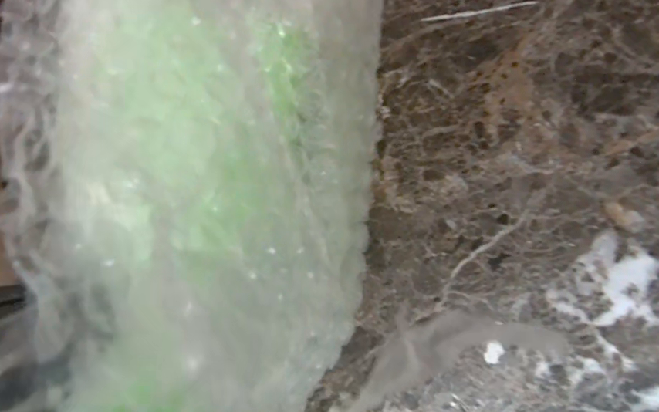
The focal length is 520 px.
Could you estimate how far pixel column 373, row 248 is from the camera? about 21.2 cm
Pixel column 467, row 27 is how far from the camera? about 19.4 cm
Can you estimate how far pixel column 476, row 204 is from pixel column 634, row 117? about 5.5 cm
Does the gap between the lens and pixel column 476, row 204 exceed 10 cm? yes
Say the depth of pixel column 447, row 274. about 20.2 cm
